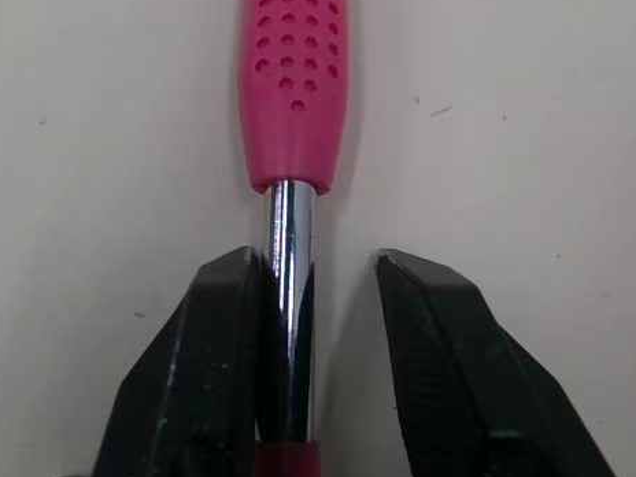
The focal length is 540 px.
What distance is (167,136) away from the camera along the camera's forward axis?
0.11m

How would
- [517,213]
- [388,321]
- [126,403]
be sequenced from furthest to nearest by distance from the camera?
[517,213], [388,321], [126,403]

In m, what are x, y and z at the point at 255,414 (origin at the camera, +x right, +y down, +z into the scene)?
(-0.010, 0.027, 0.082)

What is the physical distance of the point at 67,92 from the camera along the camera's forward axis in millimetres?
107

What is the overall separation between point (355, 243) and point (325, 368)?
0.95 inches

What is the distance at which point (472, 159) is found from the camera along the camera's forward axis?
112mm

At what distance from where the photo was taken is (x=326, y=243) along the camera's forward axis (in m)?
0.10

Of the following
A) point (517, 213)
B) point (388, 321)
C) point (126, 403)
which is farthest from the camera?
point (517, 213)

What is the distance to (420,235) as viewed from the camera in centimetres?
10.6

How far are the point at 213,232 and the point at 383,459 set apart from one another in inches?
2.00

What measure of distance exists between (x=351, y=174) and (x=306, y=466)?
55 millimetres

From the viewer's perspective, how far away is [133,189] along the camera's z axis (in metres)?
0.10

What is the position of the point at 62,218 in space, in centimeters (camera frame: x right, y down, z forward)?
(-5.0, -0.4, 10.0)

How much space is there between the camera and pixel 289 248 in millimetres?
93

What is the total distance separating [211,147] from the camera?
10.7cm

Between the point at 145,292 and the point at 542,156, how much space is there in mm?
85

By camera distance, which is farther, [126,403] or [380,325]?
[380,325]

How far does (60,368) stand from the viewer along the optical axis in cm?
9.3

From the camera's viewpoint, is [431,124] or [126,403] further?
[431,124]

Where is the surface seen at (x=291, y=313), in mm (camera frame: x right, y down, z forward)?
(-5, 12, 90)

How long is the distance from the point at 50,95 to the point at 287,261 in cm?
6.2
